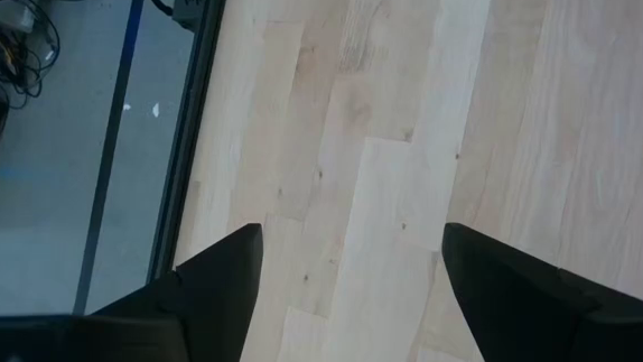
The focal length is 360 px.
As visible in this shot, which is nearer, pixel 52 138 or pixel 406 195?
pixel 406 195

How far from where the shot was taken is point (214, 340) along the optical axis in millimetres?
71

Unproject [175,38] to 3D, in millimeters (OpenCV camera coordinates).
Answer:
(-623, -606, 1534)

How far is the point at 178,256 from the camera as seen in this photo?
0.446m

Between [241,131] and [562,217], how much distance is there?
0.338 m

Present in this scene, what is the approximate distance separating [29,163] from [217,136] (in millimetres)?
1921

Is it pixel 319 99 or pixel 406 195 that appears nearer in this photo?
pixel 406 195

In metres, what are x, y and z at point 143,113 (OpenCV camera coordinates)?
(-0.771, -0.292, 1.567)

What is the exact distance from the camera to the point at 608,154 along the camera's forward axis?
0.305 metres

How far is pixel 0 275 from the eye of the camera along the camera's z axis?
183.4 centimetres

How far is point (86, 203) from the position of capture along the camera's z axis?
1.660 meters

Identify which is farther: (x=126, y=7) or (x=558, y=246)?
(x=126, y=7)

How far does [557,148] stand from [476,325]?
0.294 metres

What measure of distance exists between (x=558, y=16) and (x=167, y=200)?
1.484 feet

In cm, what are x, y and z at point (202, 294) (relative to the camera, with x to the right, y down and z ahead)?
(-2.2, 2.1, 6.6)

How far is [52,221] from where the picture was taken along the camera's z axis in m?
1.731

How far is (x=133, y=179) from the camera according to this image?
5.146 ft

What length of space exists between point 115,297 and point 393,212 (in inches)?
63.63

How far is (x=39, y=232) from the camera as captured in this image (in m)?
1.757

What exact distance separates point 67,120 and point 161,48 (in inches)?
24.60

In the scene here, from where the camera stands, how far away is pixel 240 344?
0.088 meters

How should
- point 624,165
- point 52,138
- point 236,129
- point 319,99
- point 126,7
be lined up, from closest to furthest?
point 624,165
point 319,99
point 236,129
point 126,7
point 52,138

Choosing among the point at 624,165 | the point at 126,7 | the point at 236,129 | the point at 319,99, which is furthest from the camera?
the point at 126,7
